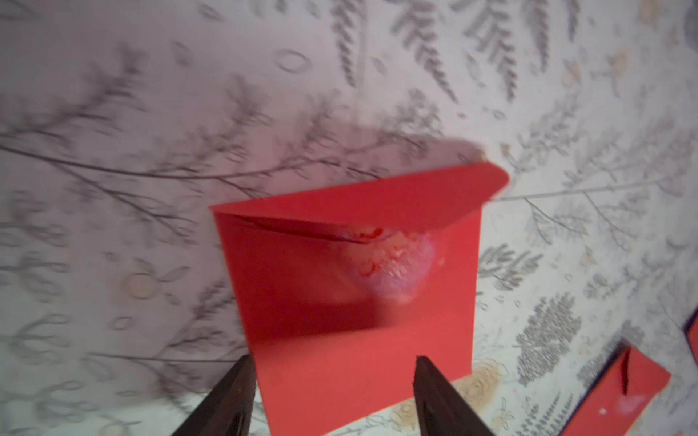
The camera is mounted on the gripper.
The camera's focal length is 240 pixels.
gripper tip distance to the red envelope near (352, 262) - 1.5 in
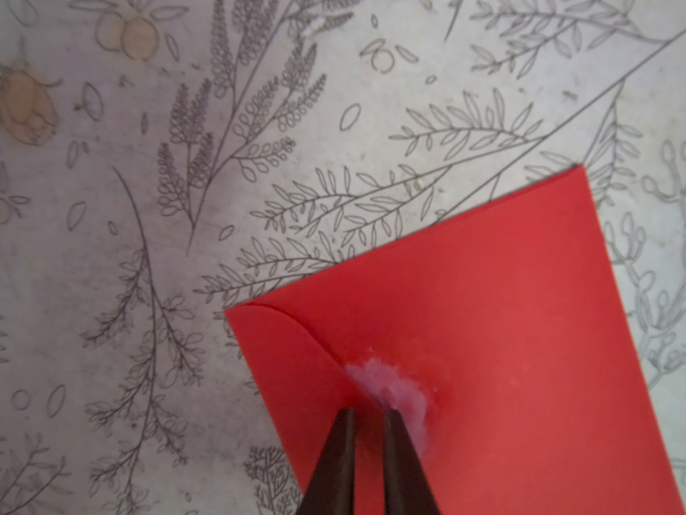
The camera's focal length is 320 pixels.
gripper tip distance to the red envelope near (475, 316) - 1.6 in
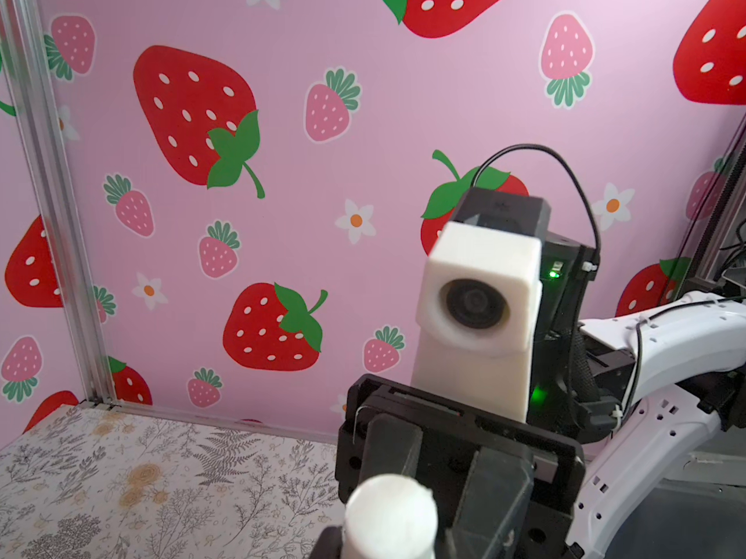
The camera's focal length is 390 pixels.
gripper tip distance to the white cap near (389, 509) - 1.2 in
